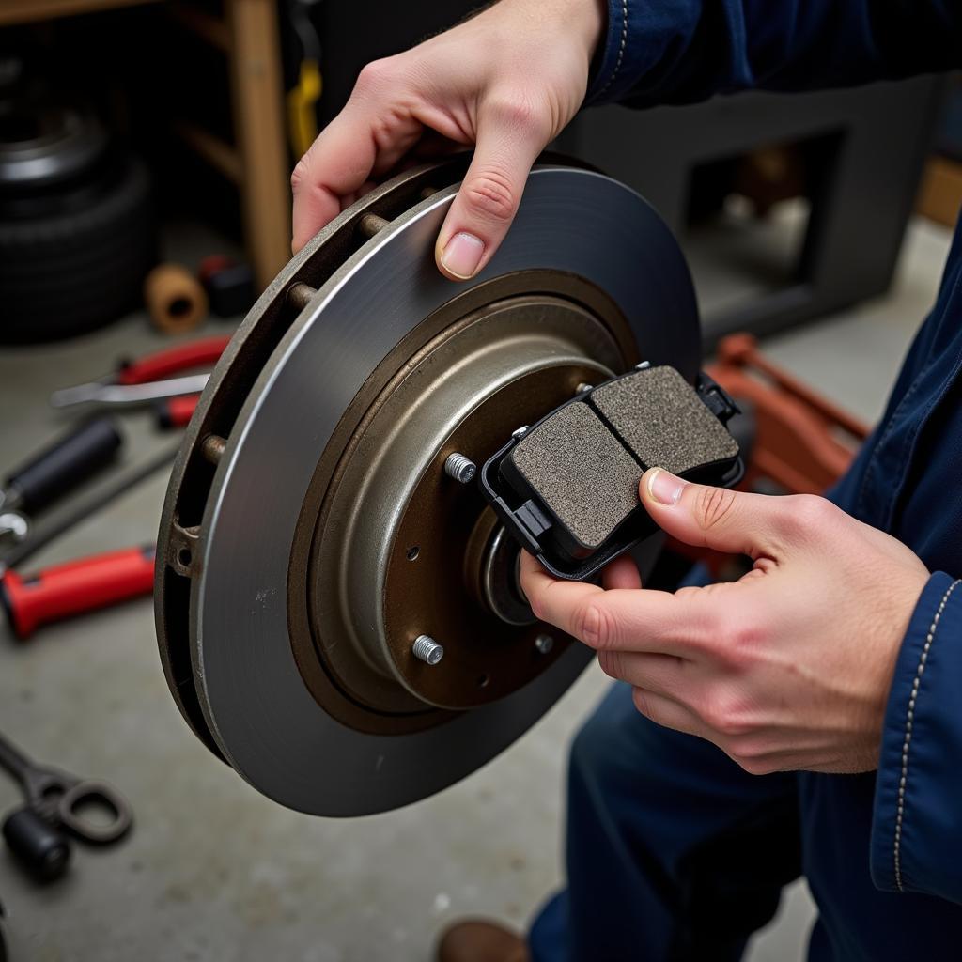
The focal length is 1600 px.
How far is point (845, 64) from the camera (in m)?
0.749
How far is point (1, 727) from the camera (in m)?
1.090
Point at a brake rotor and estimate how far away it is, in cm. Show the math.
Position in the image: (376, 490)
Opposite edges: (256, 784), (550, 163)
Size in the image = √((550 − 256)² + (784 − 163)²) = 687 px
Real size ≈ 27.6 cm
Distance from the camera = focal length × real size / size in the image = 1600 × 27.6 / 687 = 64.3 cm
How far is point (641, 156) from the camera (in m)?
1.359
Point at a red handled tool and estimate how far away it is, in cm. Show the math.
Position in the image: (147, 378)
Opposite edges: (55, 407), (227, 344)
Size in the image = √((227 − 55)² + (407 − 344)²) = 183 px
Real size ≈ 16.0 cm
Distance from the camera = focal length × real size / size in the image = 1600 × 16.0 / 183 = 139.9 cm
